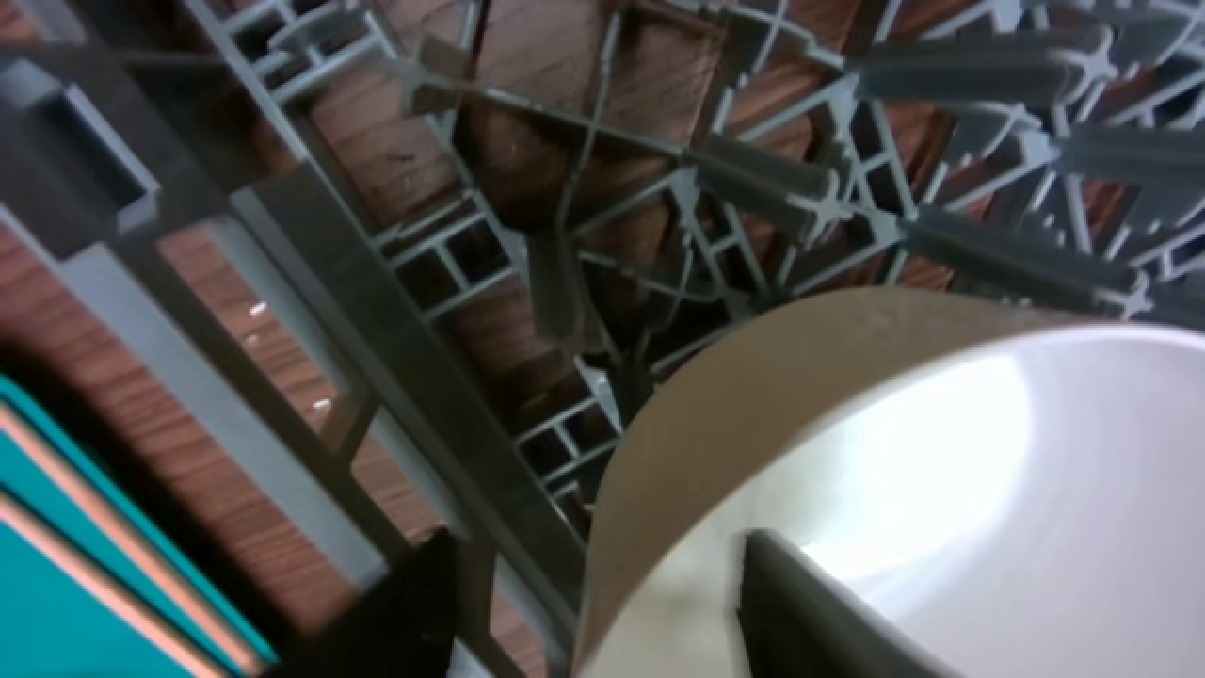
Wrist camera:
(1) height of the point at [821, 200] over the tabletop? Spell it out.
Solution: Eighty-two millimetres.
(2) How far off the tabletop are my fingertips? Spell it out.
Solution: One hundred fifteen millimetres.
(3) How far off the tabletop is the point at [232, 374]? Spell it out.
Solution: Ninety-five millimetres.
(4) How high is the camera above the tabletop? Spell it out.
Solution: One hundred eighty-eight millimetres.
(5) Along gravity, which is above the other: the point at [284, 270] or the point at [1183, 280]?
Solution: The point at [284, 270].
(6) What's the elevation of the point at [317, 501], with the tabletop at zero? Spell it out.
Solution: Ninety-seven millimetres.
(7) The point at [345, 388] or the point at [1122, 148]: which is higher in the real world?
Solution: The point at [345, 388].
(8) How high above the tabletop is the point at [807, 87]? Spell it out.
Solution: Zero millimetres.
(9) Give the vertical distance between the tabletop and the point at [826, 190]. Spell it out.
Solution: Eighty-two millimetres.
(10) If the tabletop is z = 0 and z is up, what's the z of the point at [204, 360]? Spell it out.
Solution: Ninety-seven millimetres.
